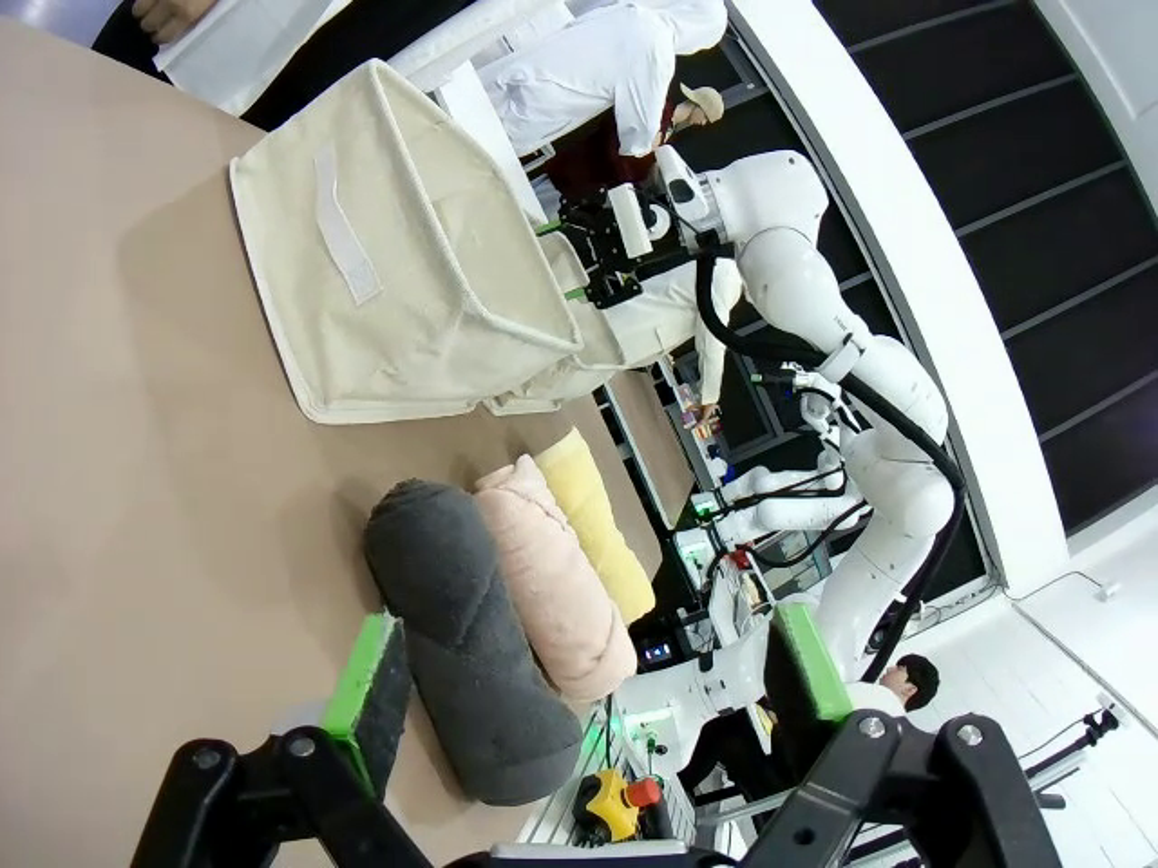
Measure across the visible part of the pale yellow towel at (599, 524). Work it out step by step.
Actual size ≈ 20.5 cm
Opposite edges: (556, 444), (647, 611)
Size in pixels = √((647 − 556)² + (611 − 444)²) = 190 px
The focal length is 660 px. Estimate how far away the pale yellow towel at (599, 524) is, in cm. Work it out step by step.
Distance from the camera = focal length × actual size / size in pixels = 660 × 20.5 / 190 = 71.2 cm
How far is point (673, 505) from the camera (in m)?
2.313
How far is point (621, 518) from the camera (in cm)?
104.1
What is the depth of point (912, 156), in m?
3.544
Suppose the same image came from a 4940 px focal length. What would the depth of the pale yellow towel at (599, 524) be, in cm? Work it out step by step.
Distance from the camera = focal length × actual size / size in pixels = 4940 × 20.5 / 190 = 533.0 cm
